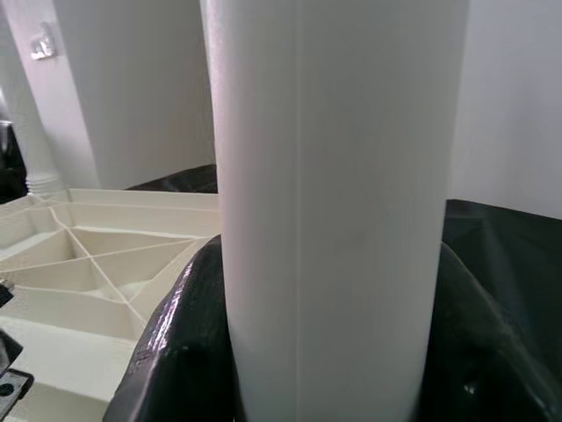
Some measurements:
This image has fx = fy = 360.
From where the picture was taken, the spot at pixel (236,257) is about 6 centimeters away.
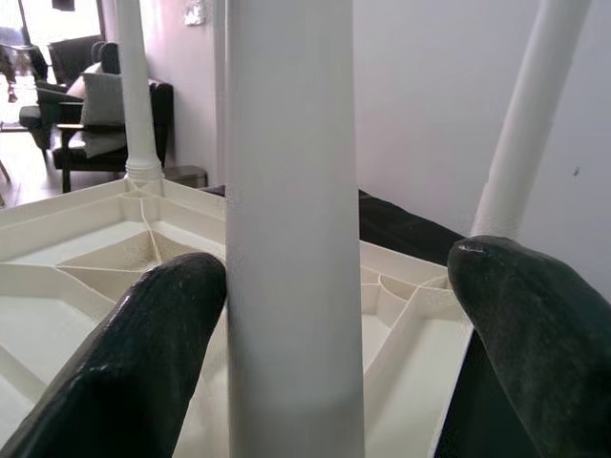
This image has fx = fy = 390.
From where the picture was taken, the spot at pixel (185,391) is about 7 centimeters away.
